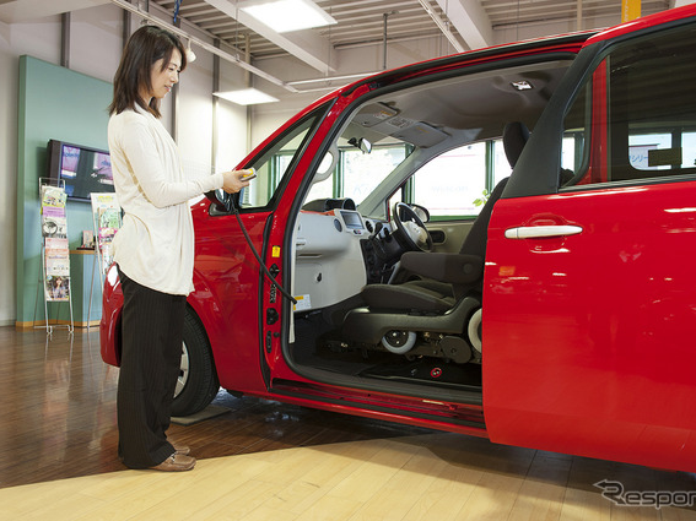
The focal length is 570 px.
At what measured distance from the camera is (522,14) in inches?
319

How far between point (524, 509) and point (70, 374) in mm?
3197

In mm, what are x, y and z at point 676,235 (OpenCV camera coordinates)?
(824, -62, 1397)

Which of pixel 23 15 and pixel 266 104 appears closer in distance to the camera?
pixel 23 15

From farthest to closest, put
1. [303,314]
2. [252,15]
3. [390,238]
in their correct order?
[252,15], [390,238], [303,314]

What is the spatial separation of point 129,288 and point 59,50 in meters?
6.39

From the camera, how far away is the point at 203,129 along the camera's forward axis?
9684mm

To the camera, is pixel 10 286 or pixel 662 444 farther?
pixel 10 286

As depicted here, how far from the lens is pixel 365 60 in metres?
9.64

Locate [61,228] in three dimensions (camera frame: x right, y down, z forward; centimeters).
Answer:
(-324, -36, 647)

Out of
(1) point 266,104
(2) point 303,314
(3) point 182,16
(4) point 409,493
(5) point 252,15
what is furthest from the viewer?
(1) point 266,104

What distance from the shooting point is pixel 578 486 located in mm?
1956

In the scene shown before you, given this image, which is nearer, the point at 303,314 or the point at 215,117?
the point at 303,314

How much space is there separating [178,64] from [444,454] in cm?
181

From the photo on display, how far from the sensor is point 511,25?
8.45 metres

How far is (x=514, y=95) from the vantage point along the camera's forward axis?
8.67ft

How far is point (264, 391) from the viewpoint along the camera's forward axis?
2376 millimetres

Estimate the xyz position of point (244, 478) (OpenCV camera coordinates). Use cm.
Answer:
(-37, 78, 201)

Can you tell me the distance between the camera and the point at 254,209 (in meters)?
2.45

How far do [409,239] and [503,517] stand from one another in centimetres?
174

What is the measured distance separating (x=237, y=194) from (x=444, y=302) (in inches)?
41.0

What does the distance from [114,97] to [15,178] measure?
5.38 m

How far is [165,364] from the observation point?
82.5 inches
